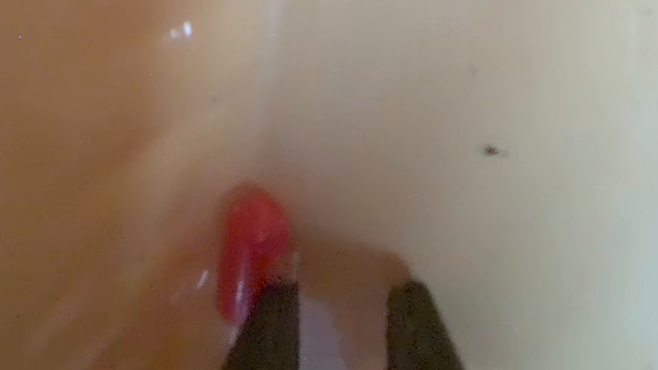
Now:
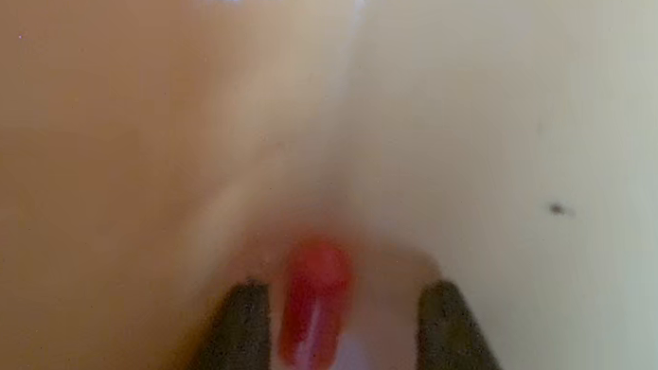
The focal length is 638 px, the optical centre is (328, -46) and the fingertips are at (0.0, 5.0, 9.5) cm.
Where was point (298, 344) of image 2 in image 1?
[236, 296]
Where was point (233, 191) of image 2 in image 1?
[164, 149]
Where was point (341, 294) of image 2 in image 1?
[274, 241]
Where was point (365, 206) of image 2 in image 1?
[301, 158]
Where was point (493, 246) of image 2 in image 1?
[428, 191]
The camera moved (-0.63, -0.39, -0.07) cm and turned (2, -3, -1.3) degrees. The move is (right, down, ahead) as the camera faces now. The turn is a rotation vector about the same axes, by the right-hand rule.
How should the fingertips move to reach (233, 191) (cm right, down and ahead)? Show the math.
Same point in image 1: (164, 149)
Lens distortion: small
Without the rotation = (164, 149) rotated by (-2, 3, 1.3) degrees = (193, 168)
Disparity in x = 193 - 233 = -40 px
Pixels from centre = 193 - 328 = -135 px
Depth = (focal length × move right - pixels from centre × move ahead) / disparity = (638 × (-0.63) - (-135) × (-0.07)) / (-40) = (-401.94 - 9.45) / (-40) = -411.39 / (-40) = 10.3 cm
Right of the camera ≈ -1.5 cm
Down from the camera ≈ 3.6 cm
From the fingertips = (right, down, depth) - fingertips = (-1.5, 3.6, 10.3) - (0.0, 5.0, 9.5) = (-1.5, -1.4, 0.8) cm
Would closing now pinch that exact spot? maybe
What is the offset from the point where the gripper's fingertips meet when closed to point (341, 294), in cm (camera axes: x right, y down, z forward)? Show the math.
Same point in image 1: (274, 241)
Lens distortion: small
Without the rotation = (274, 241) rotated by (-2, 3, 1.3) degrees = (300, 266)
Disparity in x = 300 - 341 = -41 px
Pixels from centre = 300 - 328 = -28 px
Depth = (focal length × move right - pixels from centre × move ahead) / disparity = (638 × (-0.63) - (-28) × (-0.07)) / (-41) = (-401.94 - 1.96) / (-41) = -403.9 / (-41) = 9.9 cm
Right of the camera ≈ 0.2 cm
Down from the camera ≈ 4.9 cm
From the fingertips = (right, down, depth) - fingertips = (0.2, 4.9, 9.9) - (0.0, 5.0, 9.5) = (0.2, -0.1, 0.4) cm
Would closing now pinch that exact spot? yes
